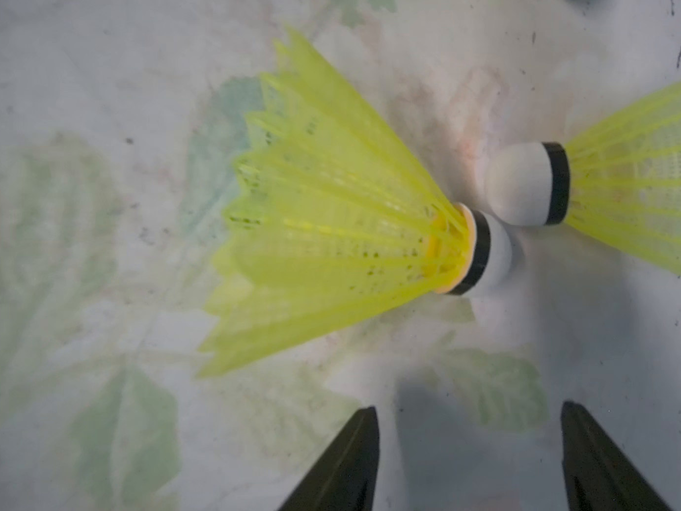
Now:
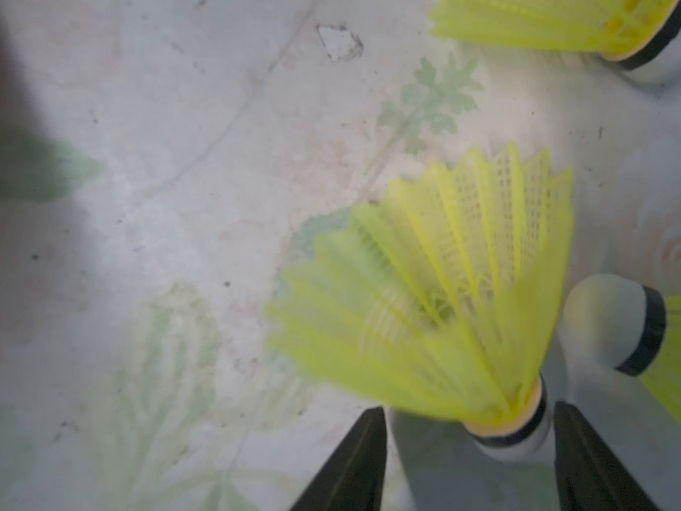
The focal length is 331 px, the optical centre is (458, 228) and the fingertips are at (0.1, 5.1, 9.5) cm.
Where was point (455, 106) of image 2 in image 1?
out of view
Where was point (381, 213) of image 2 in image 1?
[316, 86]
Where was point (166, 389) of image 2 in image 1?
[49, 258]
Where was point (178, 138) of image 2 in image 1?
out of view
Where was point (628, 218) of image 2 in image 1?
[556, 124]
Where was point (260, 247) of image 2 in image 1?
[172, 104]
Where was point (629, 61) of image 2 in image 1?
out of view
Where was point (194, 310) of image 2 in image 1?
[85, 167]
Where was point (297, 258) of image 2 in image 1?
[218, 121]
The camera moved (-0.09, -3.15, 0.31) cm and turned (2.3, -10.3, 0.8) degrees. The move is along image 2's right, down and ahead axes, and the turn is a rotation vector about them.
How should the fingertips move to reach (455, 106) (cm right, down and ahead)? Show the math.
In image 1: out of view, so can't triangulate
Depth ≈ 10.8 cm
Right of the camera ≈ -0.1 cm
Down from the camera ≈ -3.7 cm
Offset = (right, down, depth) - fingertips = (-0.1, -3.7, 10.8) - (0.1, 5.1, 9.5) = (-0.2, -8.8, 1.3) cm
Between the fingers? no
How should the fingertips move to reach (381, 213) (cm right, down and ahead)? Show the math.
In image 1: (316, 86)
Lens distortion: small
Corrected for the turn = (316, 86) rotated by (-2.3, 10.3, -0.8) degrees = (382, 110)
Shift in y = 110 - 213 = -103 px
Pixels from centre = 110 - 228 = -118 px
Depth = (focal length * move down - pixels from centre * move ahead) / shift = (331 * (-3.15) - (-118) * 0.31) / (-103) = (-1042.65 - (-36.58)) / (-103) = -1006.07 / (-103) = 9.8 cm
Right of the camera = (x - centre x) * depth / focal length = (381 - 458) * 9.8 / 331 = -2.3 cm
Down from the camera = (y - centre y) * depth / focal length = (213 - 228) * 9.8 / 331 = -0.4 cm
Offset = (right, down, depth) - fingertips = (-2.3, -0.4, 9.8) - (0.1, 5.1, 9.5) = (-2.4, -5.5, 0.3) cm
Between the fingers? no
